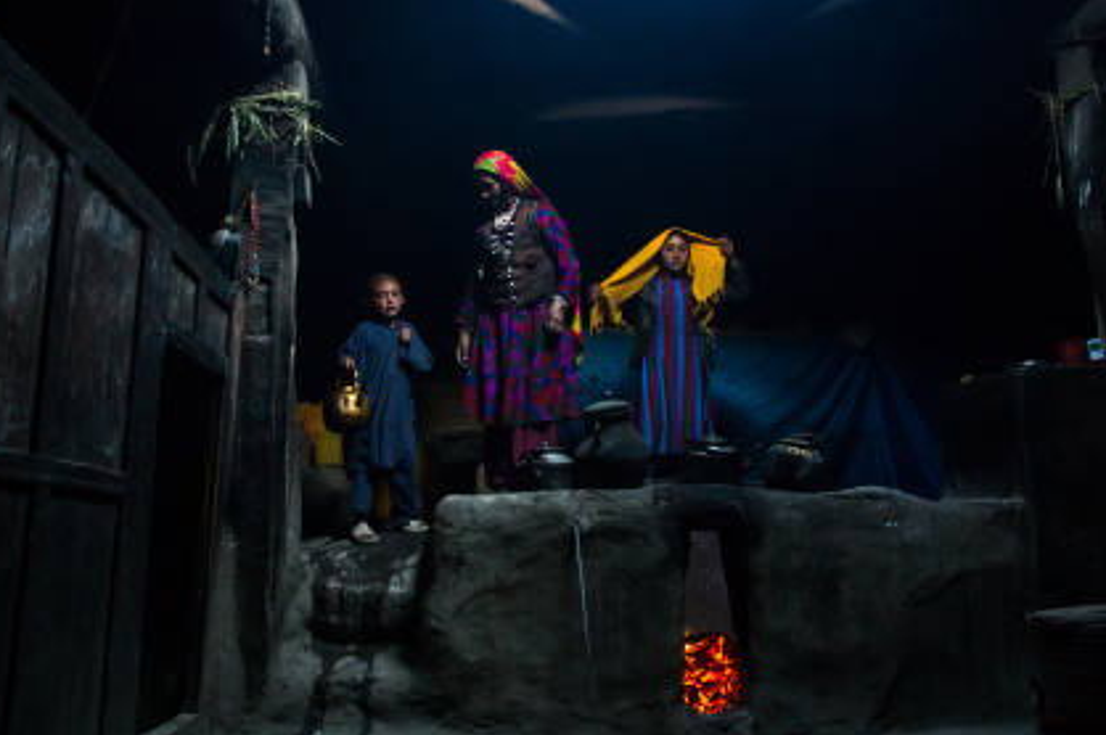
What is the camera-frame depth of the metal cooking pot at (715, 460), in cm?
536.3
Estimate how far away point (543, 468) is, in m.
5.14
